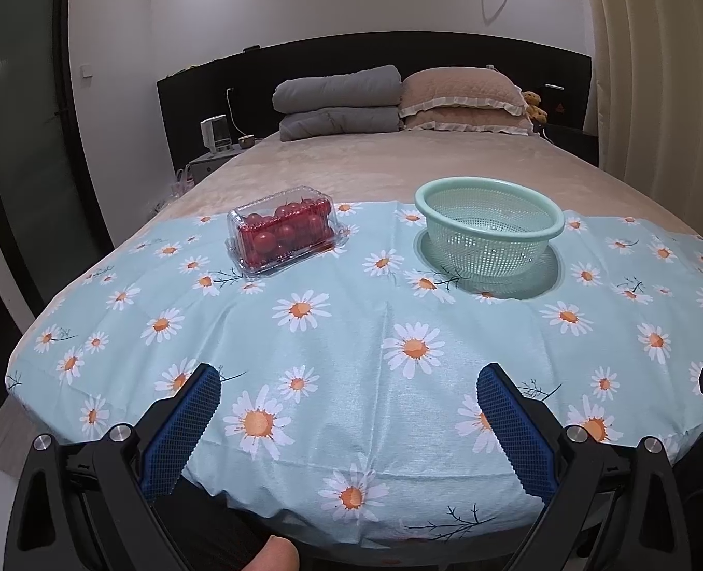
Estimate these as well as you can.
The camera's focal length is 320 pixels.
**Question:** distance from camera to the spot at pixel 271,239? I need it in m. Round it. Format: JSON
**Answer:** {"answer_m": 0.43}

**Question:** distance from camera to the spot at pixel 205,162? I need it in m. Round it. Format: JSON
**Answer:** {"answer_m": 1.61}

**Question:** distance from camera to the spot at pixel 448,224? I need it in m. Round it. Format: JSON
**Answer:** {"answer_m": 0.34}

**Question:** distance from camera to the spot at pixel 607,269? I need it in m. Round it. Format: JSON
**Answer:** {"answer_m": 0.37}

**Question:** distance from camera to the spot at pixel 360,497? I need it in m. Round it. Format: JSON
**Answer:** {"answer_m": 0.21}

